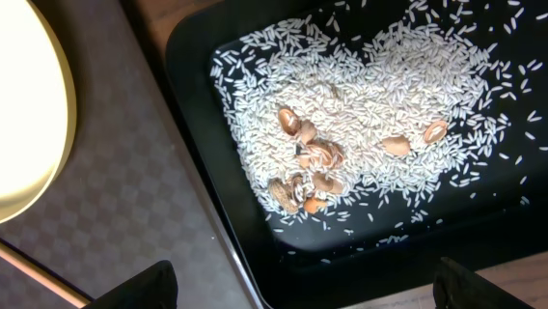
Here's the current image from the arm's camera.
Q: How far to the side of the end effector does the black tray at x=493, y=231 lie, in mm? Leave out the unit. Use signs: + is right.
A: 130
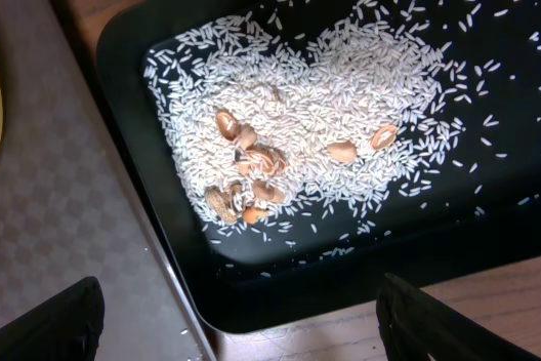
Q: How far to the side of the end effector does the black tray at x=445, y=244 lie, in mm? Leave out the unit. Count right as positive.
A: 132
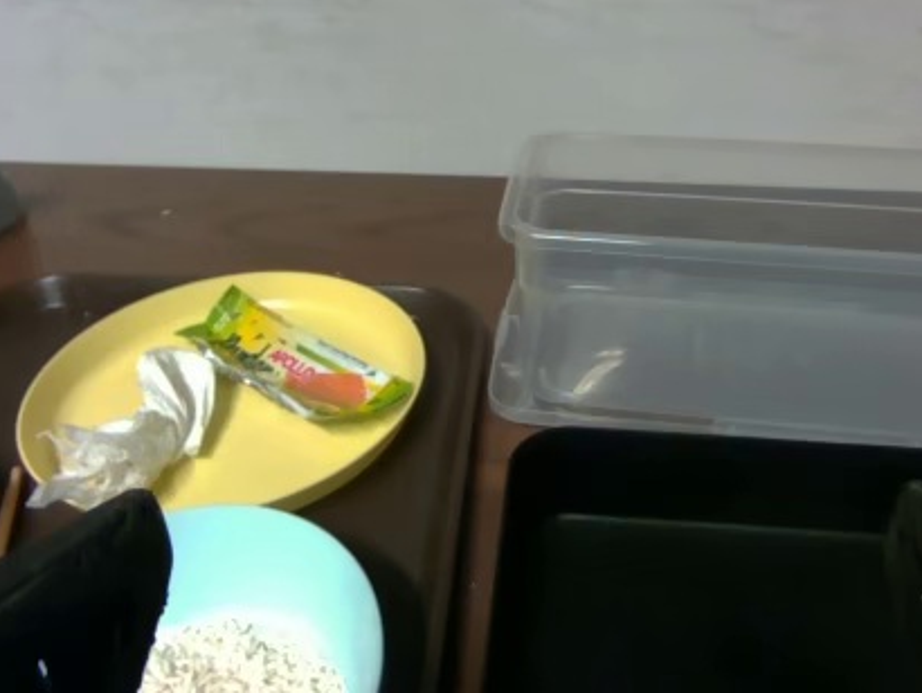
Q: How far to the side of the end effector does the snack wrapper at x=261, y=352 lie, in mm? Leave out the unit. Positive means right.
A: -134
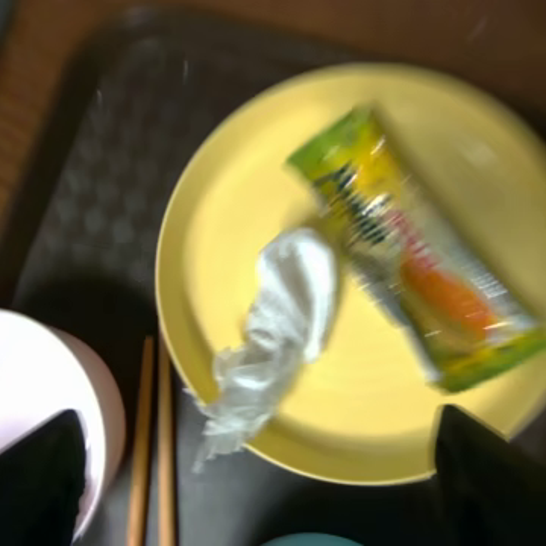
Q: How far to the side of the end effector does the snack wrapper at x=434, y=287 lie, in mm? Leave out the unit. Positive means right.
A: 83
